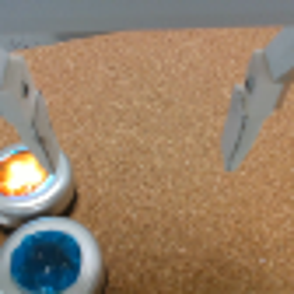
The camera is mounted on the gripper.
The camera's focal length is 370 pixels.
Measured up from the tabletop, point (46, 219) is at thirty-nine millimetres.
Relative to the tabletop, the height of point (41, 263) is forty-four millimetres.
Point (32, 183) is forty-one millimetres above the tabletop.
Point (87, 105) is zero millimetres above the tabletop.
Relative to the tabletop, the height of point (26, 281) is forty-two millimetres.
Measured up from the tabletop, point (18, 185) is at forty-one millimetres.
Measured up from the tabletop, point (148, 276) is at zero millimetres.
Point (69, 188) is twenty-nine millimetres above the tabletop.
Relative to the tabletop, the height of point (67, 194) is twenty-eight millimetres.
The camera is two hundred sixty-two millimetres above the tabletop.
